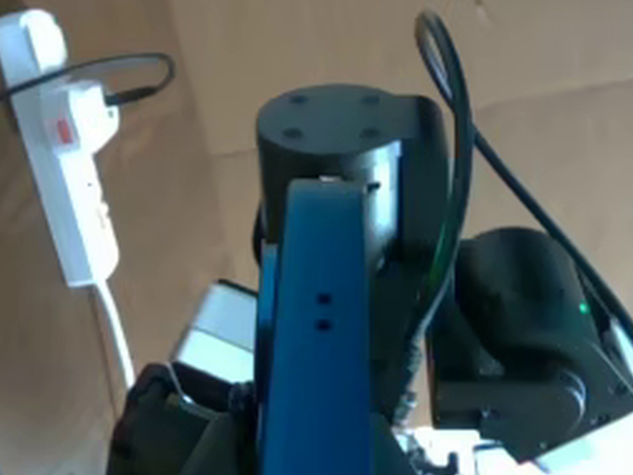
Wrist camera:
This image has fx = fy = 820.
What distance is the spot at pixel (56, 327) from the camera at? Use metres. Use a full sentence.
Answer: Seen from the camera, the spot at pixel (56, 327) lies at a depth of 0.595 m.
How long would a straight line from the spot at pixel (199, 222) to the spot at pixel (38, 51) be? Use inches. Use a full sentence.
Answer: The estimated distance from the spot at pixel (38, 51) to the spot at pixel (199, 222) is 15.6 in.
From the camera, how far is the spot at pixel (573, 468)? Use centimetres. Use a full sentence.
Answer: The spot at pixel (573, 468) lies at roughly 34.0 cm from the camera.
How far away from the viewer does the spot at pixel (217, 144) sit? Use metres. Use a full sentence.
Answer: The spot at pixel (217, 144) appears at a camera distance of 1.013 m.
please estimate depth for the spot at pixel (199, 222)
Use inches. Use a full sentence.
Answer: In this image, the depth of the spot at pixel (199, 222) is roughly 37.3 in.
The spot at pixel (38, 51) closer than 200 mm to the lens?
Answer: no
